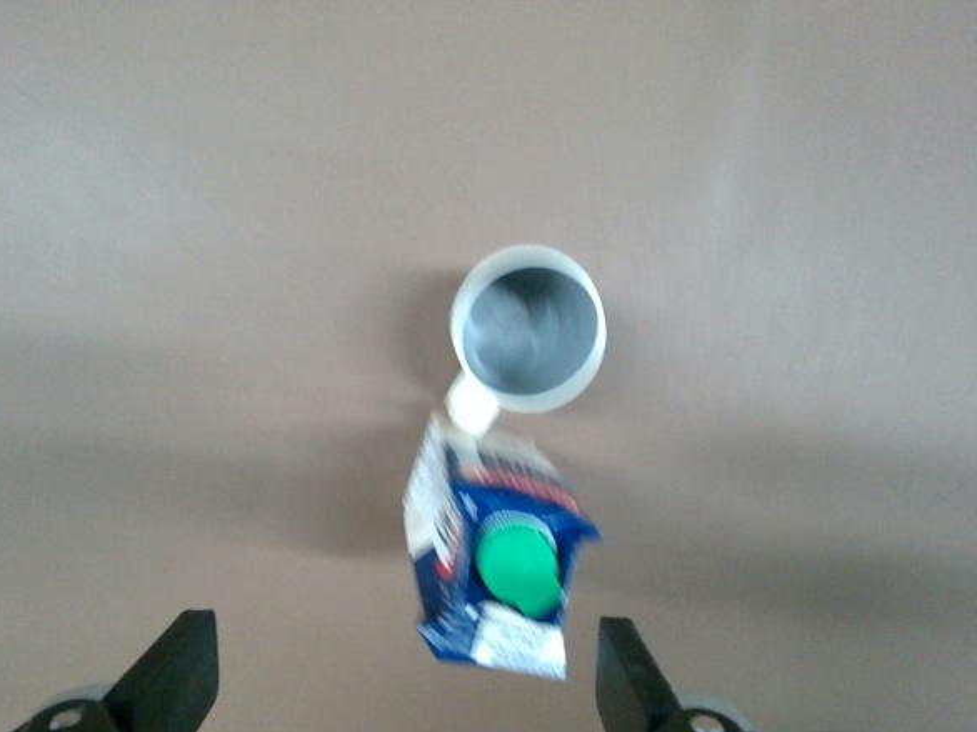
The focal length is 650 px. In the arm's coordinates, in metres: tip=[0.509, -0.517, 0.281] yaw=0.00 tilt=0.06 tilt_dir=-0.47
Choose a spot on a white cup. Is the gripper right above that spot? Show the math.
White cup: at (527, 312)
Spot straight below the gripper: (414, 451)
Error right in the picture: about 0.079 m
Error up in the picture: about 0.094 m
Picture right, in the arm's axes = (cos(yaw), sin(yaw)) = (cos(0.00), sin(0.00)) = (1.000, 0.000)
Picture up, in the arm's axes = (-sin(yaw), cos(yaw)) = (0.000, 1.000)
Move = error right * picture right + error up * picture up = 0.079 * (1.000, 0.000) + 0.094 * (0.000, 1.000) = (0.079, 0.094) m
New position = tip + move = (0.509, -0.517) + (0.079, 0.094) = (0.588, -0.423) m
Distance to move = sqrt(0.079^2 + 0.094^2) = 0.123 m
Lined up (within 0.02 m)? 0.123 >= 0.02, so no
